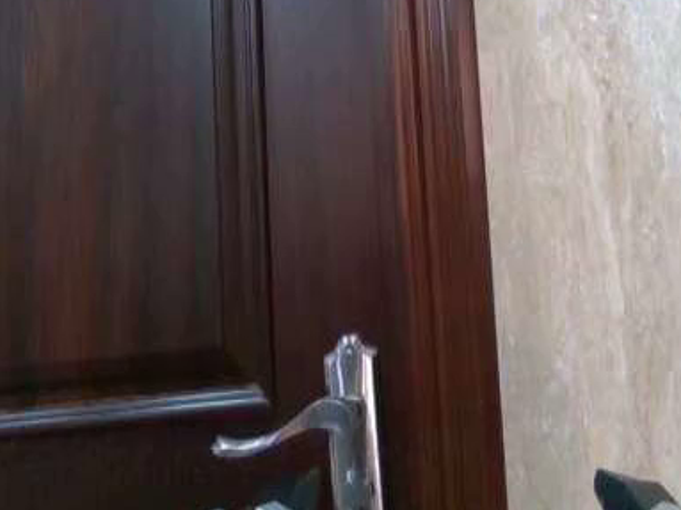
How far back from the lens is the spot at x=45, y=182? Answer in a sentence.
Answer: From the viewpoint of this photo, the spot at x=45, y=182 is 55.3 cm away.
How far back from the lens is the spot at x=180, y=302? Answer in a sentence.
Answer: From the viewpoint of this photo, the spot at x=180, y=302 is 51.5 cm away.
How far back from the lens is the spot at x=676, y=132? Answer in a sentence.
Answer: From the viewpoint of this photo, the spot at x=676, y=132 is 33.8 cm away.
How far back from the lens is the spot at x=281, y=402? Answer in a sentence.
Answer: From the viewpoint of this photo, the spot at x=281, y=402 is 48.5 cm away.
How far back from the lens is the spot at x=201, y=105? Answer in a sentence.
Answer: From the viewpoint of this photo, the spot at x=201, y=105 is 52.5 cm away.
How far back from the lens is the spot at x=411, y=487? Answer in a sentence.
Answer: From the viewpoint of this photo, the spot at x=411, y=487 is 35.2 cm away.
